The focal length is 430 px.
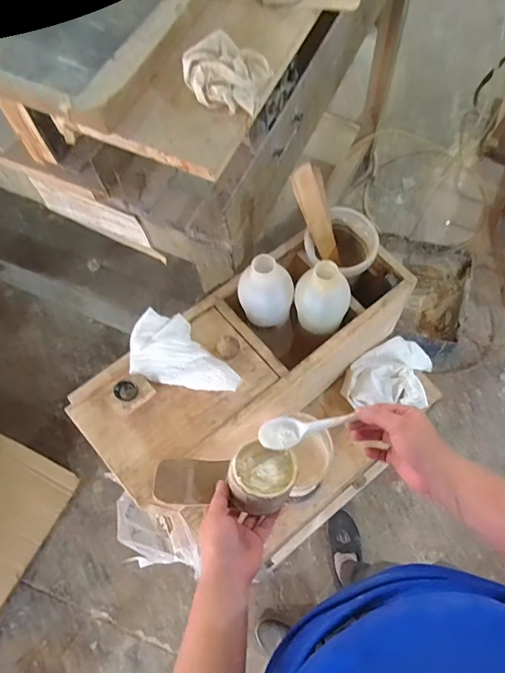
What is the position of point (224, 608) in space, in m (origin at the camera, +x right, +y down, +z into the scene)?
(-0.027, 0.265, 0.389)

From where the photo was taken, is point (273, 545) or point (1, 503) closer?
point (273, 545)

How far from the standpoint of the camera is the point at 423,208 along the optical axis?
1644mm

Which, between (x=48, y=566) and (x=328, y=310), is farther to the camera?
(x=48, y=566)

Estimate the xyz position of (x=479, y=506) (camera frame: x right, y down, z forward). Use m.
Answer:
(0.212, 0.159, 0.361)

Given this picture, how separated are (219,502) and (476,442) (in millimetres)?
1084

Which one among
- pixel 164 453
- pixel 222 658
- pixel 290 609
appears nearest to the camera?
pixel 222 658

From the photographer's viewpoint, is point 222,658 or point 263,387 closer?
point 222,658

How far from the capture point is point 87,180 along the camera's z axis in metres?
0.762

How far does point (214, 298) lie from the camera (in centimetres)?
68.7

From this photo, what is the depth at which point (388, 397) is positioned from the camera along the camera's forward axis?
755mm

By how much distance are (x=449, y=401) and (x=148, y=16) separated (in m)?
1.206

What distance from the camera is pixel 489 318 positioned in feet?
4.785

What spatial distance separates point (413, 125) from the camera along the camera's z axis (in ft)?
5.716

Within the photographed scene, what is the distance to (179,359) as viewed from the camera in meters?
0.618

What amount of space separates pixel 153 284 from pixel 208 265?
34.29 inches

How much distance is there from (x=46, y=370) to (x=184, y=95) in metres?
1.118

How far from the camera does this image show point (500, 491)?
0.355m

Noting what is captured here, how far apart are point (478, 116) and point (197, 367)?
1750 millimetres

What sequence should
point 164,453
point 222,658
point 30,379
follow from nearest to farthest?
point 222,658 → point 164,453 → point 30,379

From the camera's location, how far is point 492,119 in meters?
1.753

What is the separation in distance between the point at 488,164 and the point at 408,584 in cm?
181.3

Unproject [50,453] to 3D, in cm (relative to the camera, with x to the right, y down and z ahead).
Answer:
(-59.6, 36.3, 132.5)
